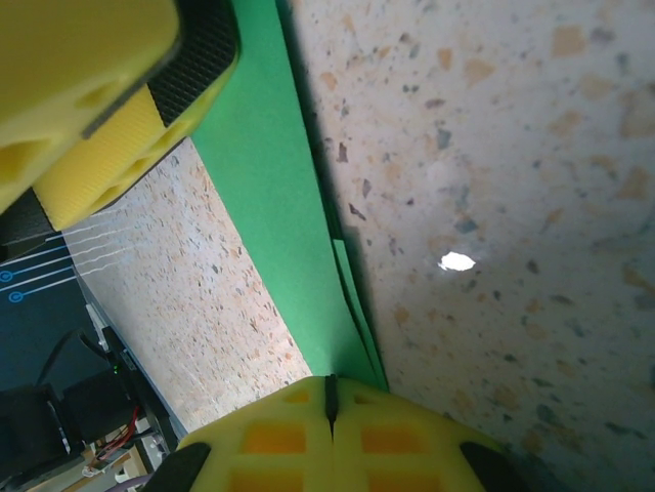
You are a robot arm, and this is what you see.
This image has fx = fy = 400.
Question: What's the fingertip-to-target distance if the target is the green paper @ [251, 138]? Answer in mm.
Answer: 61mm

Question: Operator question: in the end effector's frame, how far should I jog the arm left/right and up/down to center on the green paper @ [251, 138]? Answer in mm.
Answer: left: 18mm; up: 56mm

